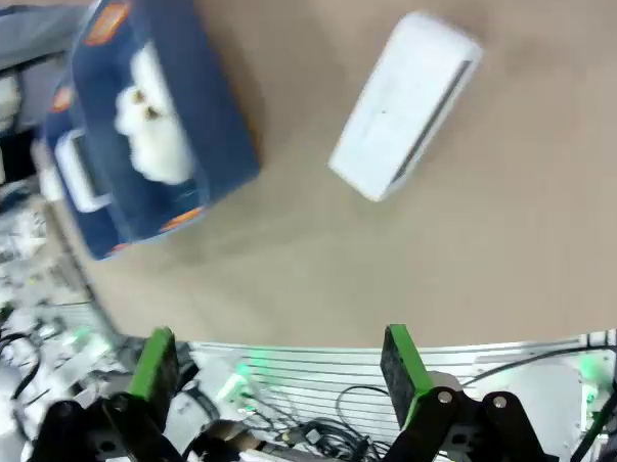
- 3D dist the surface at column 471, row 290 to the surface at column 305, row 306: 8.5 inches
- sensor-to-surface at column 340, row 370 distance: 29.4 inches
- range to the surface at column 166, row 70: 12.1 inches
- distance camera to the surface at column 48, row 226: 60.5 inches
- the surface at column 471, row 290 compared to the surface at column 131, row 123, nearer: the surface at column 471, row 290
